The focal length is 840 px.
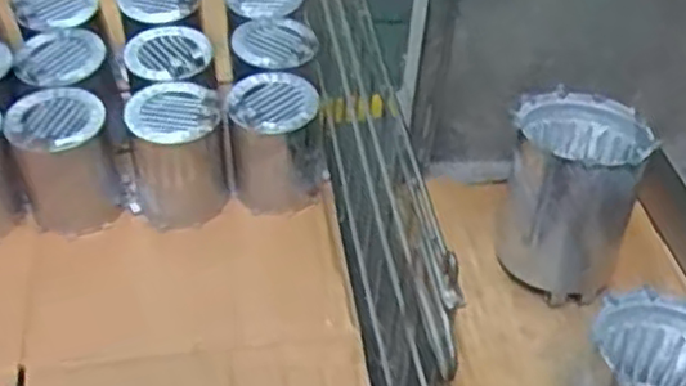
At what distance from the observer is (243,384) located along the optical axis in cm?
72.7

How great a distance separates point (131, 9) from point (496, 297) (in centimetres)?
54.6

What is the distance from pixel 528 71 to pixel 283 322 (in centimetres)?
30.6

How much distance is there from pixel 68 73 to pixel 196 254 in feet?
0.711

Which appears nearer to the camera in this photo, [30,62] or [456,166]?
[456,166]

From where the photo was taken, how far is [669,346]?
479 millimetres

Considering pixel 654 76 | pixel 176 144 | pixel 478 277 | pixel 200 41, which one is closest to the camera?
pixel 478 277

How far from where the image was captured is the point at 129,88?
0.830 m

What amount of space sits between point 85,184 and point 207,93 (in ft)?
0.517

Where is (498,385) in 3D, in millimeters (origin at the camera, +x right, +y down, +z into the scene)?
(102, 126, 540)

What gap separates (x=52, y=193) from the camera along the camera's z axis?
0.828m

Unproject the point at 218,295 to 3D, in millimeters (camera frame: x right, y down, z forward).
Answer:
(-113, 93, 770)

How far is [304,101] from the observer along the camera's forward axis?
794mm

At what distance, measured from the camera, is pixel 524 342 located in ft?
1.880

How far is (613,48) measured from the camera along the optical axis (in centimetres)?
65.1

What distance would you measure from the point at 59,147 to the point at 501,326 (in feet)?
1.391

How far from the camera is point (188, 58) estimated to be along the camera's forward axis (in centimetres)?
83.1

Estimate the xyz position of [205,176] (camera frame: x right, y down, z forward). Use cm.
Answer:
(-13.0, -1.5, 80.4)

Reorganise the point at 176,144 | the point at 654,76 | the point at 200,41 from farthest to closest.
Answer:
the point at 200,41 > the point at 176,144 > the point at 654,76

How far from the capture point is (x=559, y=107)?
1.954 feet

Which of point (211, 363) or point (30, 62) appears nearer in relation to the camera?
point (211, 363)

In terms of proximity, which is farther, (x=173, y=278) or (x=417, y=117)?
(x=173, y=278)

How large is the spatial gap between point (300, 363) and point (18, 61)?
1.318 feet
